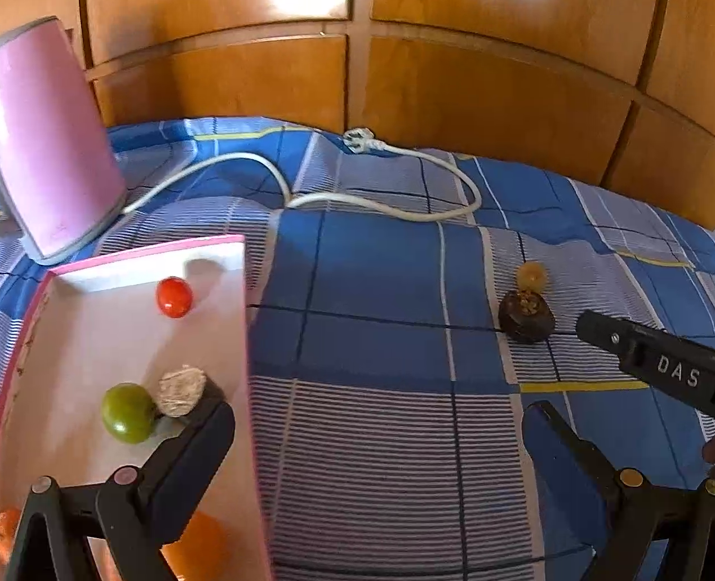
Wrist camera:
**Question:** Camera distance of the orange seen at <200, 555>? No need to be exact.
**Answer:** Around 4 in.

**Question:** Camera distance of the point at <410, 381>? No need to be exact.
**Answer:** Around 8 in.

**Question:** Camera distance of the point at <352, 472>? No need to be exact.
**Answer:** Around 6 in.

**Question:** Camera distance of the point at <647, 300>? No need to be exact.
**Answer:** Around 10 in.

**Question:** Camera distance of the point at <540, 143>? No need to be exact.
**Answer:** Around 15 in.

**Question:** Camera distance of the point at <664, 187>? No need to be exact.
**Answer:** Around 15 in.

